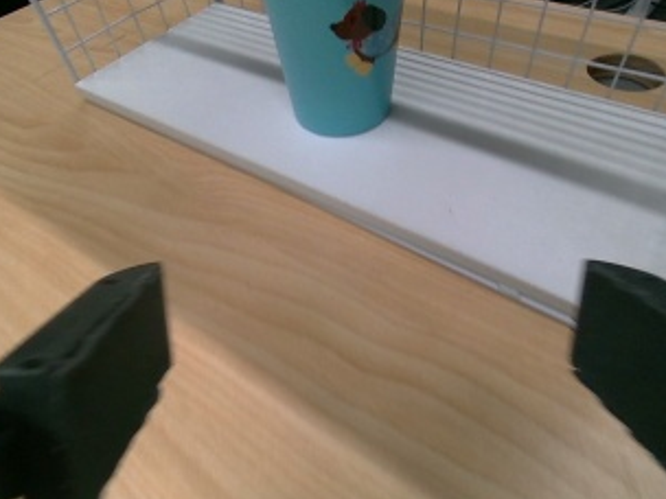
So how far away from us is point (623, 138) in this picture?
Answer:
28.4 centimeters
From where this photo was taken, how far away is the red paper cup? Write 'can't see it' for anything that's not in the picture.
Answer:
can't see it
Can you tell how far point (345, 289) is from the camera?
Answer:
23.2 centimeters
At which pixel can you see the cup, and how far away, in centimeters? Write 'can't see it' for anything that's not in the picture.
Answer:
(336, 51), 25.6 centimeters
